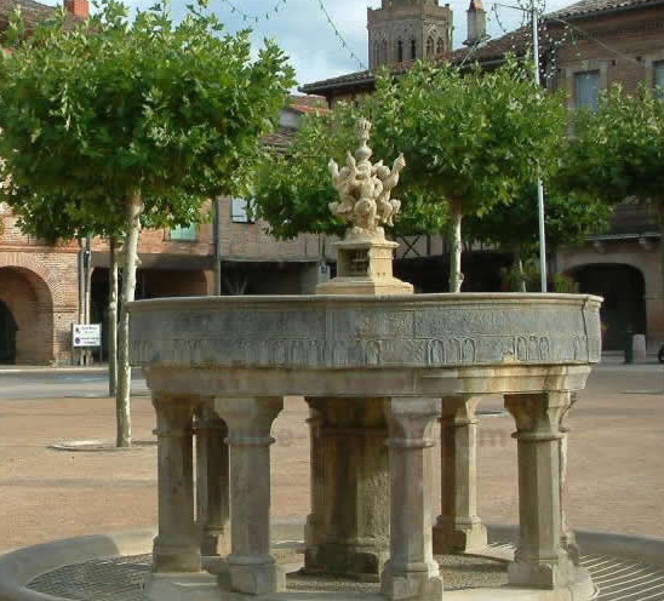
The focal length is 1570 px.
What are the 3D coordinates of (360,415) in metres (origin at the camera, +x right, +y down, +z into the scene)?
(0.16, 0.64, 8.80)

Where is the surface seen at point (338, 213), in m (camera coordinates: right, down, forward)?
(0.04, -0.51, 9.20)

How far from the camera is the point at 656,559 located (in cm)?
985

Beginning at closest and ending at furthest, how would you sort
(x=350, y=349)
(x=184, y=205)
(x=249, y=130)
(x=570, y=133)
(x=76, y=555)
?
(x=350, y=349) < (x=76, y=555) < (x=249, y=130) < (x=184, y=205) < (x=570, y=133)

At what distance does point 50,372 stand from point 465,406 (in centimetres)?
3337

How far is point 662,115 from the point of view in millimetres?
29503

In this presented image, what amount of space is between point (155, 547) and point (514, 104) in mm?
16473

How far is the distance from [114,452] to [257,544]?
418 inches

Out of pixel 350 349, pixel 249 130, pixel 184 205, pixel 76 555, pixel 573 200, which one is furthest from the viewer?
pixel 573 200

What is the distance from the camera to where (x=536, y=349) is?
7906 millimetres

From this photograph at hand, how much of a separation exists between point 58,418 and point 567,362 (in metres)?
17.0

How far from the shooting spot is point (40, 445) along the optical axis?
19254mm

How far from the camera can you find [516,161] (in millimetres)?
23930

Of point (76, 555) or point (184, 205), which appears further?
point (184, 205)

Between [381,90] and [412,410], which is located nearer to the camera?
[412,410]

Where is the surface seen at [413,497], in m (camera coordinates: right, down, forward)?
(0.40, 0.96, 7.66)

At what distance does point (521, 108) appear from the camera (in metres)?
24.3

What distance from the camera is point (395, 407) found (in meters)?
7.67

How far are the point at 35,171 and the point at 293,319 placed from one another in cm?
1166

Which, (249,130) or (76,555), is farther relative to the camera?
(249,130)

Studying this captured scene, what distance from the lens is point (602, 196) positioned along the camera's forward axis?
30.3m

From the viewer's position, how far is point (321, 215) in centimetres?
3048

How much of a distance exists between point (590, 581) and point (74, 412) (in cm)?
1767
